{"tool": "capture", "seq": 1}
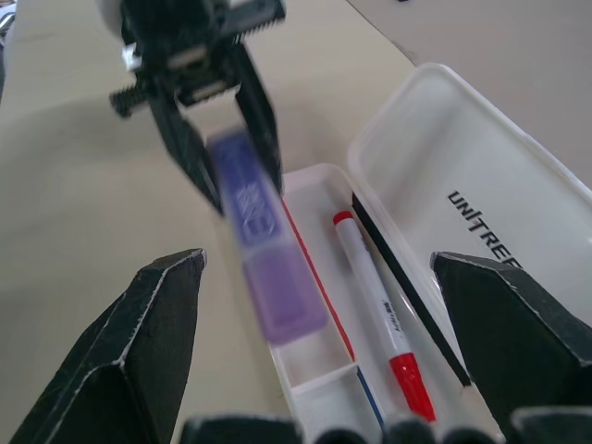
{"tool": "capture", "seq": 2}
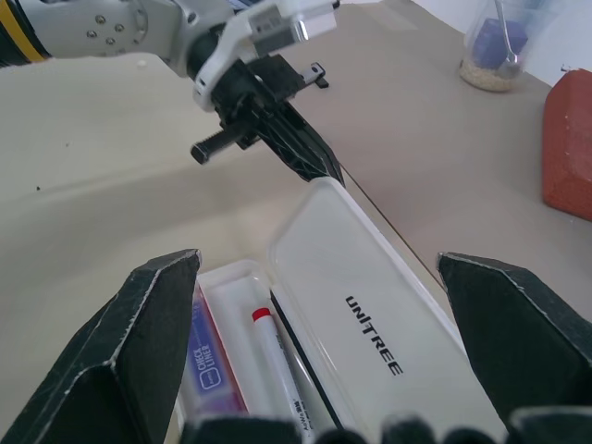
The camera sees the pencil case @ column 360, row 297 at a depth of 0.232 meters.
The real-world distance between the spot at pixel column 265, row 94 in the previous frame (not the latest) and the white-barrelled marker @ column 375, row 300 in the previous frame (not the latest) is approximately 0.127 meters.
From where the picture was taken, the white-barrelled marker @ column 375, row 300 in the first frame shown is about 0.209 meters away.
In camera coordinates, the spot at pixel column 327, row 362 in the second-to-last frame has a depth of 0.197 meters.
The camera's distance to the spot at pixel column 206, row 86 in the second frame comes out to 0.243 meters.
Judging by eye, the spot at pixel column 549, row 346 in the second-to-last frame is 0.062 meters from the camera.
